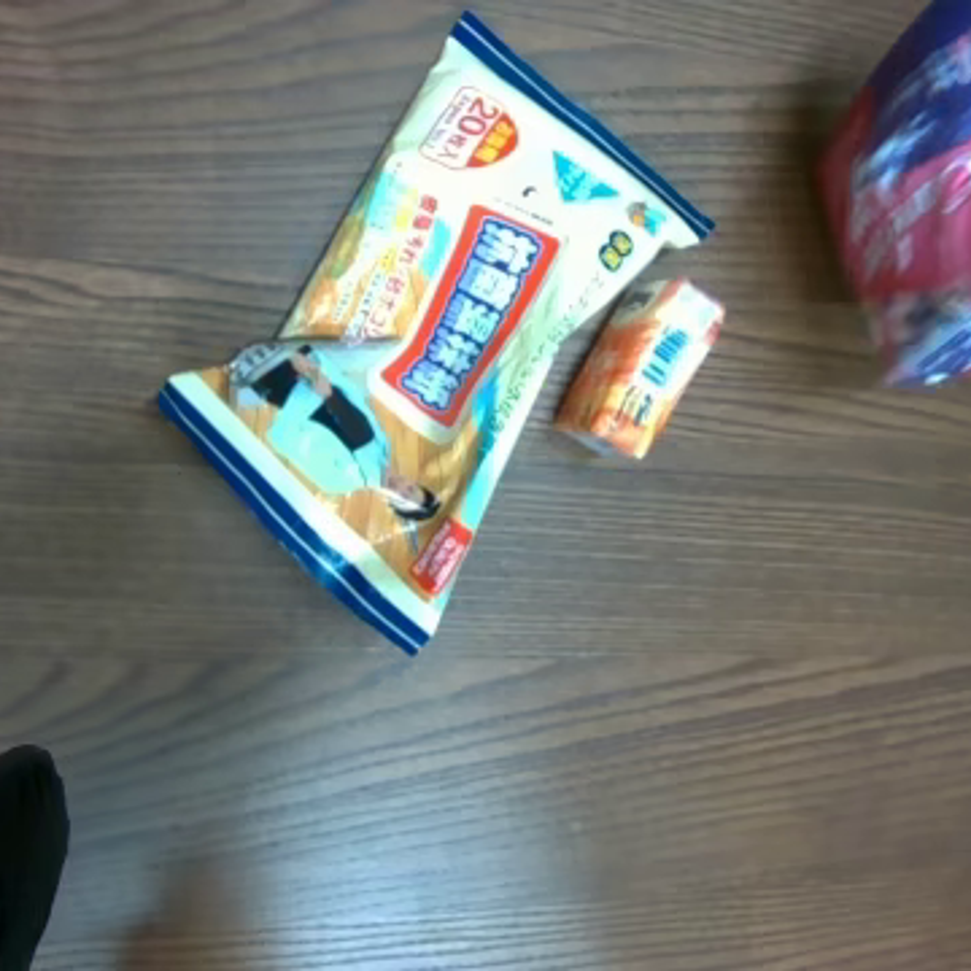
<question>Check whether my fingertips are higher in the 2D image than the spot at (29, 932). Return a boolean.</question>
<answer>True.</answer>
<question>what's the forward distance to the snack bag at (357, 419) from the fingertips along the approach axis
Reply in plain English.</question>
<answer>That'd be 24.2 cm.</answer>
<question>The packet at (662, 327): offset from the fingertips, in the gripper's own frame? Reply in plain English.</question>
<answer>The fingertips will meet the packet at (662, 327) after a gripper-frame move of 6.3 cm to the right, 2.7 cm down and 28.1 cm forward.</answer>
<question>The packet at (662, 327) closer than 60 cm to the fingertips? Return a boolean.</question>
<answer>true</answer>
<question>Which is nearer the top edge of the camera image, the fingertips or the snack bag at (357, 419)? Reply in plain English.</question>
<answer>The snack bag at (357, 419) is closer to the top edge than the fingertips.</answer>
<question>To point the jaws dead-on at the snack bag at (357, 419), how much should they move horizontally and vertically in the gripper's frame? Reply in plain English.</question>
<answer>To line the gripper up with the snack bag at (357, 419) in its own frame, it should move 5.7 cm to the left and 5.2 cm down.</answer>
